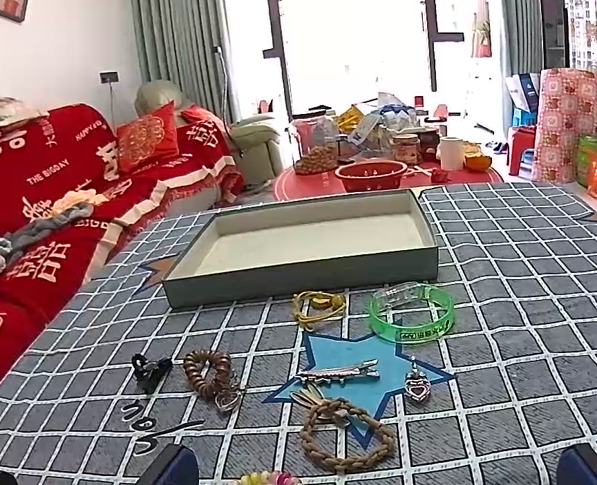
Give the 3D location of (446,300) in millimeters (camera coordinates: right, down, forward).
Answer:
(128, 49, 353)

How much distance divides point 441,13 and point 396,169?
13.740ft

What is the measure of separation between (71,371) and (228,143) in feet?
7.878

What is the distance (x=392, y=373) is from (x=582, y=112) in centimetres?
273.3

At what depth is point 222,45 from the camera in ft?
10.907

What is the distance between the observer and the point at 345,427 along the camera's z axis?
0.254m

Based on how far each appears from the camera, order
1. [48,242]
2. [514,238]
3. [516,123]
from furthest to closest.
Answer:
[516,123] → [48,242] → [514,238]

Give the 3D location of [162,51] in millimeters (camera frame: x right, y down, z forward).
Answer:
(-1234, -1708, 3360)

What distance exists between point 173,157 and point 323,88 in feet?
9.994

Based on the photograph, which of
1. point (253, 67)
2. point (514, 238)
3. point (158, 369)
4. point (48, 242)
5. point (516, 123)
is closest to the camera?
point (158, 369)

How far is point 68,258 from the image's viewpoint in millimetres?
1164

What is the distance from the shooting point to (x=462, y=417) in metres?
0.238

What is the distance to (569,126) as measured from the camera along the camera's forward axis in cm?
225.5

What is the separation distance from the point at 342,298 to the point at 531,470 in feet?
0.762

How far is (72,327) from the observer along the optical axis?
475 millimetres

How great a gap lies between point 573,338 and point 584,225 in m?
0.276

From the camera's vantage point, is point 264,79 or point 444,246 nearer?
point 444,246

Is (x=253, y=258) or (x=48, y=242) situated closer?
(x=253, y=258)

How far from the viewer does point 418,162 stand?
1366 millimetres

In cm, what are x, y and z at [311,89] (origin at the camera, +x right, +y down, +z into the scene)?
(10.0, -182.6, 484.2)

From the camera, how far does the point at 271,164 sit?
2.843 m

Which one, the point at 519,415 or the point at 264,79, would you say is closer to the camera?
the point at 519,415

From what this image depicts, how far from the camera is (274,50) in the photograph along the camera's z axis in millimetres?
4685
